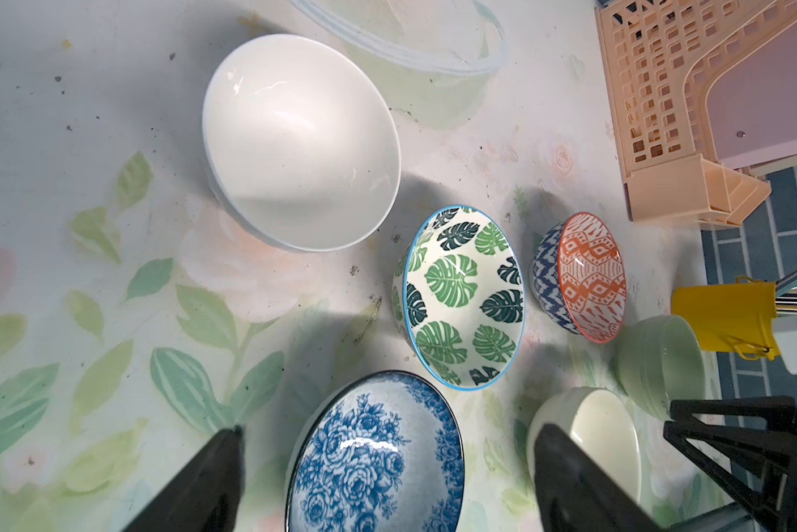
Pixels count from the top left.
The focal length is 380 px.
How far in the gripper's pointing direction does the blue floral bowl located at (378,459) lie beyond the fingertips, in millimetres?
98 millimetres
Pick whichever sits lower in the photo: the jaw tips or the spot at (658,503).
the spot at (658,503)
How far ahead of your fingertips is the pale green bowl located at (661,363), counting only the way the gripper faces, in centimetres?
23.3 centimetres
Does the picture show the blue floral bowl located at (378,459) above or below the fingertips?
below
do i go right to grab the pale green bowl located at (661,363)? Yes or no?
yes
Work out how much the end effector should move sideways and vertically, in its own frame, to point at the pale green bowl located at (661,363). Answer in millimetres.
292 millimetres to the right, then 229 millimetres down
